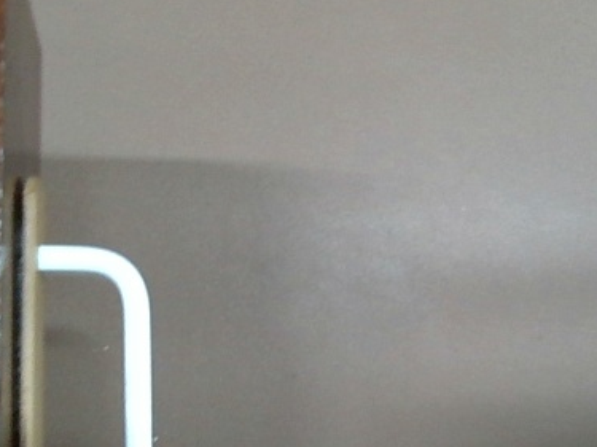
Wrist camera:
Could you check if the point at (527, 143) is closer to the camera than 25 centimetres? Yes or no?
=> no
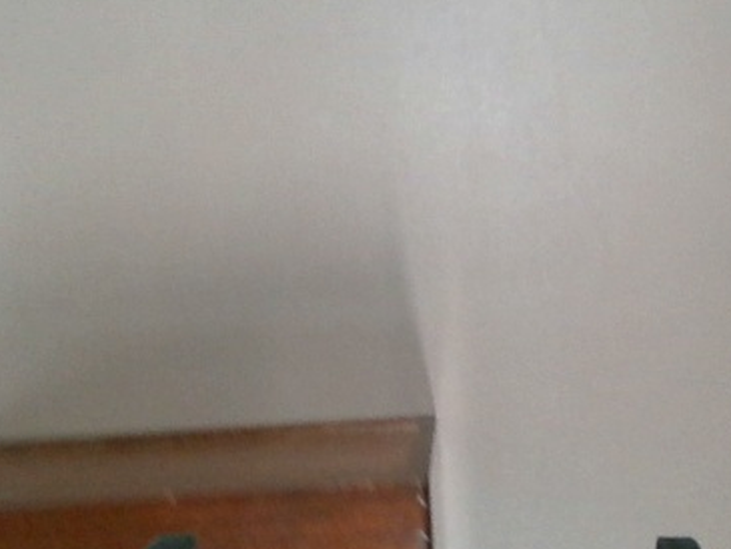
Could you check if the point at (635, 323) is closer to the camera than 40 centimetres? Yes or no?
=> no
